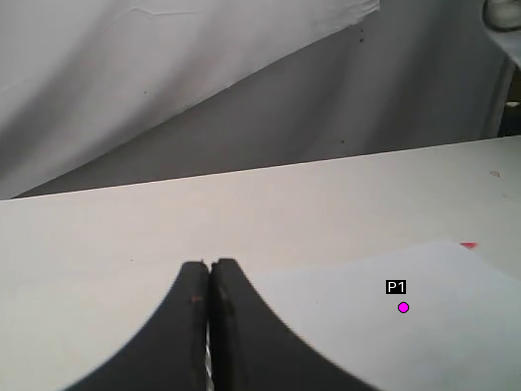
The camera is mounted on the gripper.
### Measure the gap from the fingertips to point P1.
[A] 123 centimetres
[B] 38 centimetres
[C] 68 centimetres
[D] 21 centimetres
B

